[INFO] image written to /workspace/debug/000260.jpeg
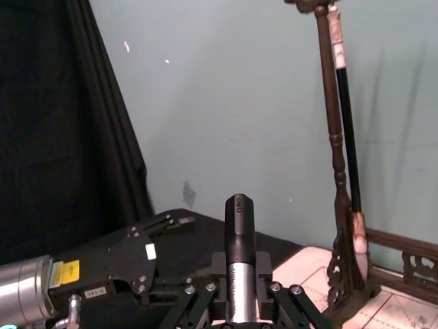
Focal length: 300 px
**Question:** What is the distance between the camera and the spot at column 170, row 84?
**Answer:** Approximately 71 centimeters

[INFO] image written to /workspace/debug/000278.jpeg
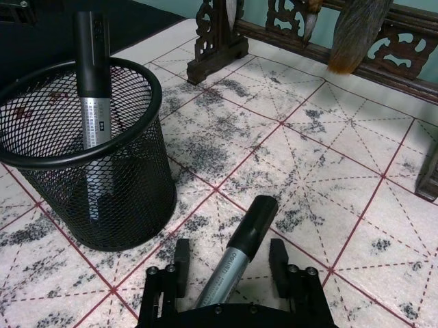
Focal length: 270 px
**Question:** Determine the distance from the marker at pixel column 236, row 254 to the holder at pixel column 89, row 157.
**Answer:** Approximately 11 centimeters

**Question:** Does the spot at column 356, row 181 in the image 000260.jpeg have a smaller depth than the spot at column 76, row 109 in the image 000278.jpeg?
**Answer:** Nope

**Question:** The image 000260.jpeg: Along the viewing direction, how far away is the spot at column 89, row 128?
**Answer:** Approximately 89 centimeters

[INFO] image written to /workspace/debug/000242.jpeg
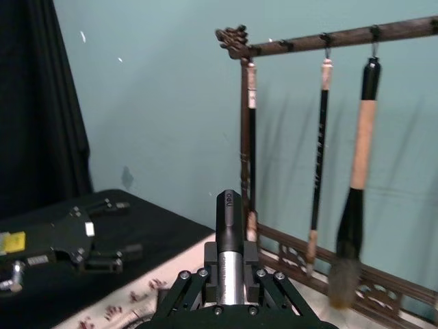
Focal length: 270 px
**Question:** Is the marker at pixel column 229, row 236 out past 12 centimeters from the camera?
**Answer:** Yep

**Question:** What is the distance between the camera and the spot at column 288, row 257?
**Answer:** Approximately 36 centimeters

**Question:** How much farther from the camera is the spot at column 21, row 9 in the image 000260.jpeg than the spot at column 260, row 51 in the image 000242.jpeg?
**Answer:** 46 centimeters

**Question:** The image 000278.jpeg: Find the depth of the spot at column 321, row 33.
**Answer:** Approximately 32 centimeters

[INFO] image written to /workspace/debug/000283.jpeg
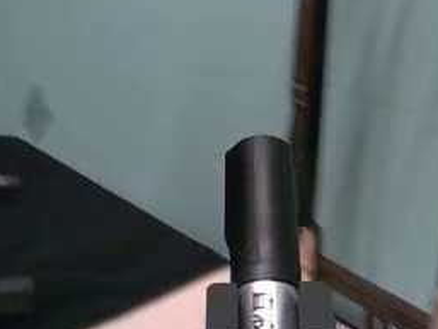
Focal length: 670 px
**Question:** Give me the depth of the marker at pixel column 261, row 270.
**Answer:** Approximately 16 centimeters

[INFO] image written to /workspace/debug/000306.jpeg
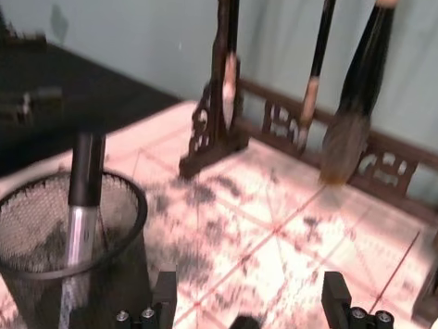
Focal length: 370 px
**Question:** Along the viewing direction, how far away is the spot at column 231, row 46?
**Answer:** Approximately 34 centimeters

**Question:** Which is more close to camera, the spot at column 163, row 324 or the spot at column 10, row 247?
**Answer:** The spot at column 163, row 324

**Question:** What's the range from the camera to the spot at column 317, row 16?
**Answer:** Approximately 39 centimeters

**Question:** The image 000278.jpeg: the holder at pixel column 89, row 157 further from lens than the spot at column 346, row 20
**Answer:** Nope

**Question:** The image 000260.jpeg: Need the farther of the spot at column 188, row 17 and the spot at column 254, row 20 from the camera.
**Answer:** The spot at column 188, row 17

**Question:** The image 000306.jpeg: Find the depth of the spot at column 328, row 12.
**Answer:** Approximately 27 centimeters

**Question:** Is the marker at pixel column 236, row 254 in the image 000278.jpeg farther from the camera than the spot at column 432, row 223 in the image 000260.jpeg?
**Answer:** Nope

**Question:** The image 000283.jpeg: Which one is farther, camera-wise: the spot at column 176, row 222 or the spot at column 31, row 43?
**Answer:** The spot at column 31, row 43

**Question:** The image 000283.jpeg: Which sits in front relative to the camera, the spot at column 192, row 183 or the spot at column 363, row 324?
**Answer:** The spot at column 363, row 324

